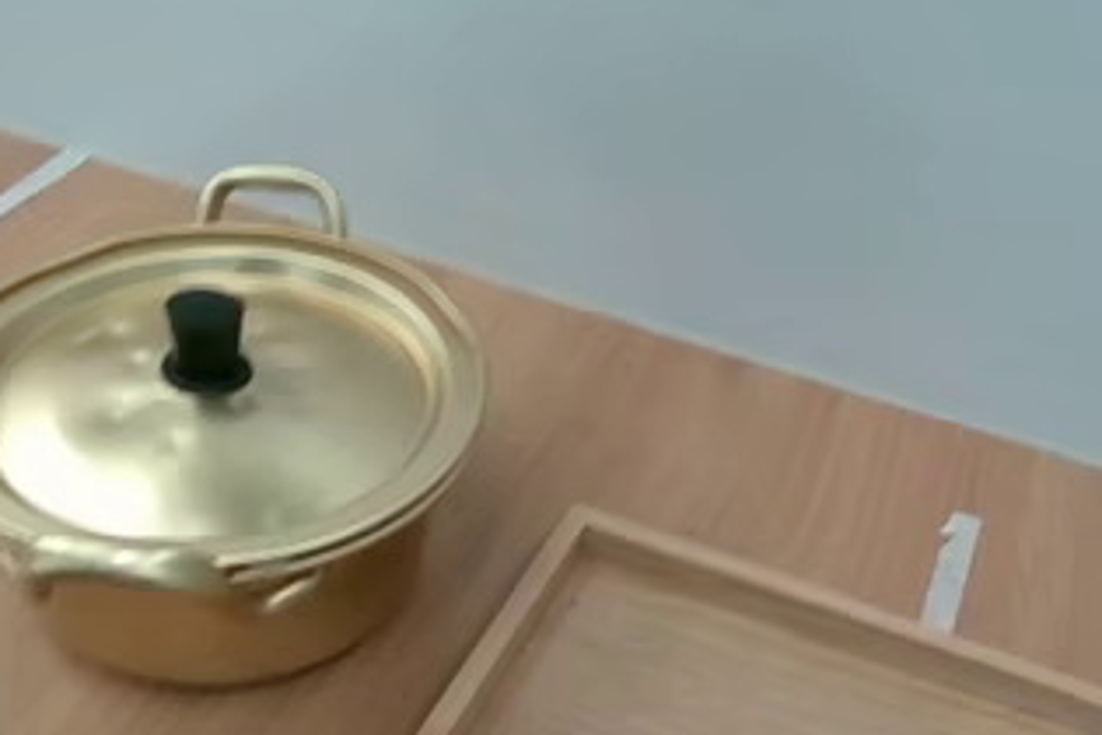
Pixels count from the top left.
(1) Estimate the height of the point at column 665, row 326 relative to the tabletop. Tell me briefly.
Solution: The point at column 665, row 326 is 0.0 centimetres above the tabletop.
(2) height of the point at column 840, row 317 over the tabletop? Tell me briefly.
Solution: The point at column 840, row 317 is 3.1 centimetres above the tabletop.
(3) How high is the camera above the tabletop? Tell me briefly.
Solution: The lens's height over the tabletop is 33.3 centimetres.
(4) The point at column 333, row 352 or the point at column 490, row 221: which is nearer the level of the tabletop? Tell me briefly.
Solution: The one that's lower is the point at column 490, row 221.
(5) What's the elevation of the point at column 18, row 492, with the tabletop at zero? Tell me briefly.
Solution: Relative to the tabletop, the height of the point at column 18, row 492 is 6.8 centimetres.
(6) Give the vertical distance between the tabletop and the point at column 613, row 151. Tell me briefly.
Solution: Relative to the tabletop, the height of the point at column 613, row 151 is 7.6 centimetres.
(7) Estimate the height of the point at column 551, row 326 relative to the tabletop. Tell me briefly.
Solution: Measured up from the tabletop, the point at column 551, row 326 is at 0.0 centimetres.
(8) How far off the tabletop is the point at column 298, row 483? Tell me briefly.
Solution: Measured up from the tabletop, the point at column 298, row 483 is at 7.0 centimetres.
